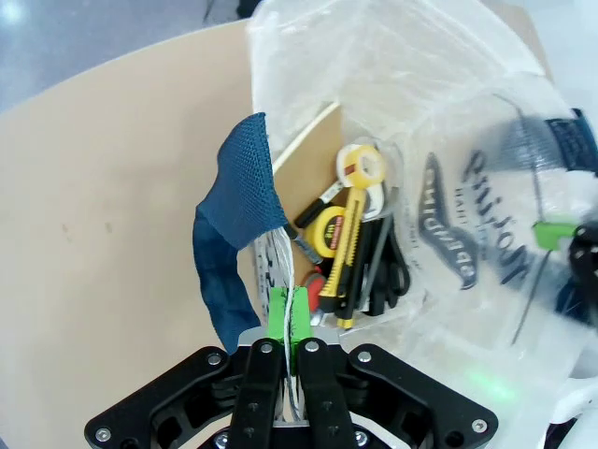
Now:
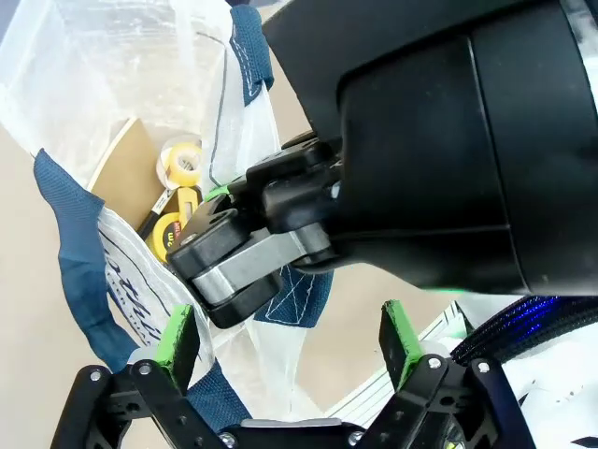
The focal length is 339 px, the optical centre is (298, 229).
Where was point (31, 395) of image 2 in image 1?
[122, 351]
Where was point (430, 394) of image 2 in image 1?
on the gripper
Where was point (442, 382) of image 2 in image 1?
on the gripper
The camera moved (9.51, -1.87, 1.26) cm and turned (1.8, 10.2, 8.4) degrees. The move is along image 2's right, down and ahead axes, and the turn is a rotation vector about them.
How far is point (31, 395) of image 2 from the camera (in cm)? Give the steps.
Match in image 1: (122, 351)
Lens distortion: too large to triangulate
Estimated depth ≈ 30.0 cm
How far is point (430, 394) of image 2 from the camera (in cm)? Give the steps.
Match in image 1: it moves with the camera, so can't triangulate
Estimated depth ≈ 8.3 cm
